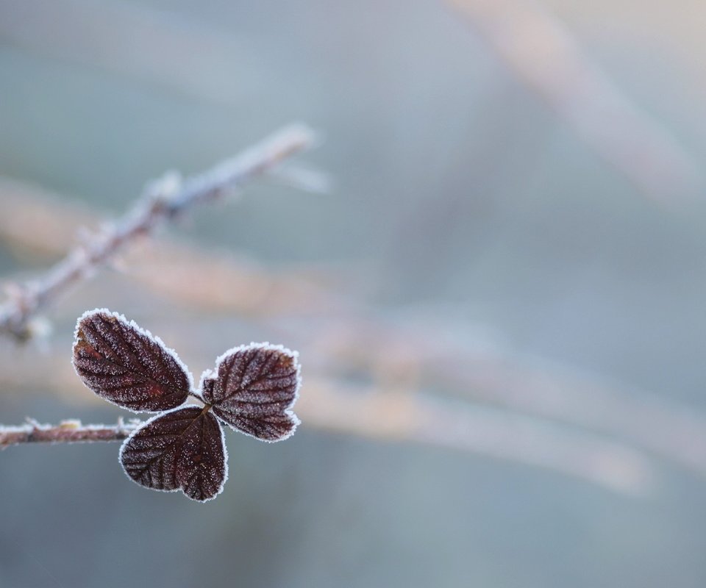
Q1. what depth is the leaf at (128, 364) at
Report lengths in cm.
A1. 21.9 centimetres

Q2. Guess how far the point at (285, 392) is from the lens. Report lengths in cm.
A2. 21.6 centimetres

Q3. Give me the depth of the point at (180, 459). Report lengths in cm.
A3. 22.0 centimetres

